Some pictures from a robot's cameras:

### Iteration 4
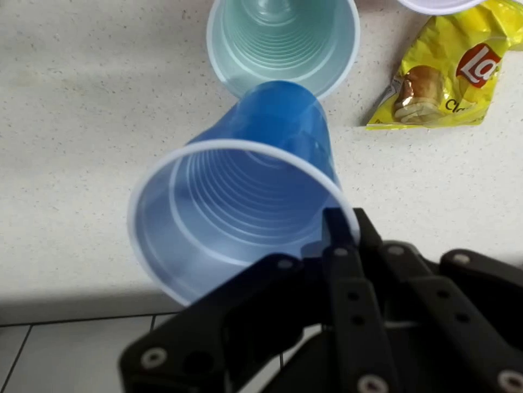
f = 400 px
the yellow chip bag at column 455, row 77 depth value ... 334 mm
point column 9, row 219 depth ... 508 mm

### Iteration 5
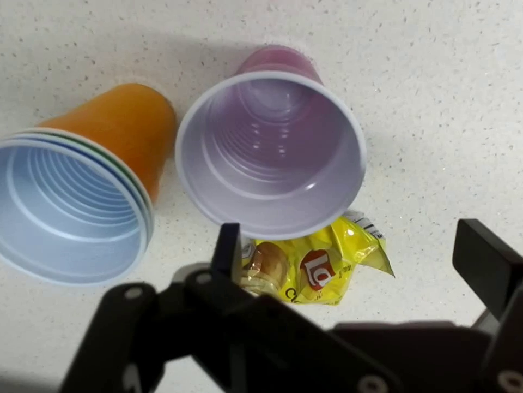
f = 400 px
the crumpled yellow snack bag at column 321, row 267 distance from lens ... 303 mm
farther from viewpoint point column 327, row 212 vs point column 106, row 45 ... point column 106, row 45
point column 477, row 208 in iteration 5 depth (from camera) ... 327 mm
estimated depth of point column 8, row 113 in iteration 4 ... 407 mm
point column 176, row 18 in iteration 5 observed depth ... 267 mm
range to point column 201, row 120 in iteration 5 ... 205 mm
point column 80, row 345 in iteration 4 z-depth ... 637 mm
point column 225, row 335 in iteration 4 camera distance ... 95 mm
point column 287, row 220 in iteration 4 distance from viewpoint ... 215 mm
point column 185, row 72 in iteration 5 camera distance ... 286 mm
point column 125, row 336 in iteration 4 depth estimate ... 640 mm
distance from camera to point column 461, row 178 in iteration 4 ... 463 mm
